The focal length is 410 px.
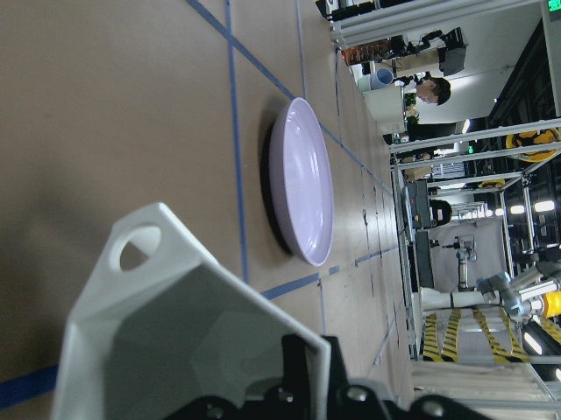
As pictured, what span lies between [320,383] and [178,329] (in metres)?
0.075

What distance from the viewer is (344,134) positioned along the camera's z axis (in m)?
0.877

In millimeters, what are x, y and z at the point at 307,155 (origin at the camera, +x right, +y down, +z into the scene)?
(31, -73, 549)

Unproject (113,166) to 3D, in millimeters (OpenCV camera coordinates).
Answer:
(-90, -23, 215)

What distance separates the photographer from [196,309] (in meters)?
0.171

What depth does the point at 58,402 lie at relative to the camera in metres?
0.146

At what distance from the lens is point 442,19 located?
756 millimetres

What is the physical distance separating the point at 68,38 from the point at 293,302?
341 mm

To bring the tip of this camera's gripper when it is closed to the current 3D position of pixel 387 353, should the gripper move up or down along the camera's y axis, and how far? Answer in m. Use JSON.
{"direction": "down", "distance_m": 0.345}

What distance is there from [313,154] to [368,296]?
0.503 metres

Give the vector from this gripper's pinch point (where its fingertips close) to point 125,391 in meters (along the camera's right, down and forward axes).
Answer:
(-0.076, 0.016, 0.004)

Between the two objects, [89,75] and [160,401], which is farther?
[89,75]

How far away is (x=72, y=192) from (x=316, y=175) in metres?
0.408

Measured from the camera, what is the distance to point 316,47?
2.307 feet

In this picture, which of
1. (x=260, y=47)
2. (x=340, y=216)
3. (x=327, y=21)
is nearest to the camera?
(x=260, y=47)

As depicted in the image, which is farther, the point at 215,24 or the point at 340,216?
the point at 340,216

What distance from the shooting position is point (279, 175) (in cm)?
39.5

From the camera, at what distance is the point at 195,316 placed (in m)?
0.173

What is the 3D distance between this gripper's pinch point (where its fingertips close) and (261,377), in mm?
24

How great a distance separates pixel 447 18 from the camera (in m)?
0.753

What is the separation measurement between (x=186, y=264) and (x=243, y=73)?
0.273 meters

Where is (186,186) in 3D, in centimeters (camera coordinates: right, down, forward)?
(-6.7, -1.5, 27.8)

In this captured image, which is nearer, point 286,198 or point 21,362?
point 21,362

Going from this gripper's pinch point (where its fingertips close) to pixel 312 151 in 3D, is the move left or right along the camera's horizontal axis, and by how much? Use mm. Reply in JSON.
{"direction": "right", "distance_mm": 27}

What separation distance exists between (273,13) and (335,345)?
45.0 cm

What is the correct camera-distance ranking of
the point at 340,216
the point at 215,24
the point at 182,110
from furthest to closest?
the point at 340,216 > the point at 215,24 > the point at 182,110

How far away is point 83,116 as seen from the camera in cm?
19.8
